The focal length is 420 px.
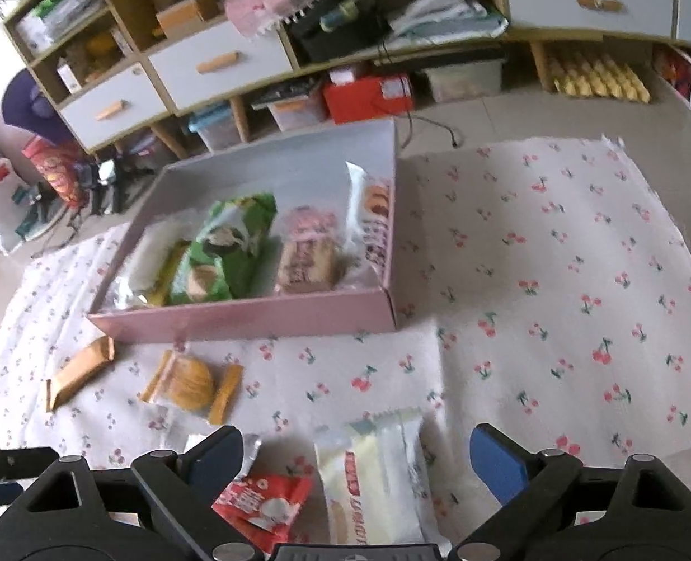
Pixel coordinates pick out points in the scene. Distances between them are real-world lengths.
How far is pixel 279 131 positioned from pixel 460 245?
1.012 m

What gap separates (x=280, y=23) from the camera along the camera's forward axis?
869 mm

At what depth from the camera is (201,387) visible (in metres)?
0.271

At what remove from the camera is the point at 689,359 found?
183 mm

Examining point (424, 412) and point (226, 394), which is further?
point (226, 394)

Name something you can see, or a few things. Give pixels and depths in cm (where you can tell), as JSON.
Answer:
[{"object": "white-and-yellow packet", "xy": [379, 481], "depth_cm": 19.6}, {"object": "red packet", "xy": [261, 504], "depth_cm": 19.4}, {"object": "gold bar", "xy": [79, 372], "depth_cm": 31.3}, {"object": "clear wrapper", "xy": [188, 442]}, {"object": "pink box", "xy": [255, 314], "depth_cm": 26.7}]

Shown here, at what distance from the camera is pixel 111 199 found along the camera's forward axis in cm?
118.6

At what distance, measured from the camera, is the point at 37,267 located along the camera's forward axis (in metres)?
0.494

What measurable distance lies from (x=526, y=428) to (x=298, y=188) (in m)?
0.292

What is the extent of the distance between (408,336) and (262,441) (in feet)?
0.371

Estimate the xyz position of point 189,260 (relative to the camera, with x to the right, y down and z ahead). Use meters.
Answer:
(-0.116, -0.017, 0.299)

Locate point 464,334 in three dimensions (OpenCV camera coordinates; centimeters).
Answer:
(7.3, 3.2, 25.0)

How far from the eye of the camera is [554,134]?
85.7 centimetres

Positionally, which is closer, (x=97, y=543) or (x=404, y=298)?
(x=97, y=543)

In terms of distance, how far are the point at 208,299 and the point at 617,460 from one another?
281mm

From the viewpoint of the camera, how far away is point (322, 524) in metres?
0.199

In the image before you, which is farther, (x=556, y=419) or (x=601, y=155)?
(x=601, y=155)

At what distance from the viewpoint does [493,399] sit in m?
0.218
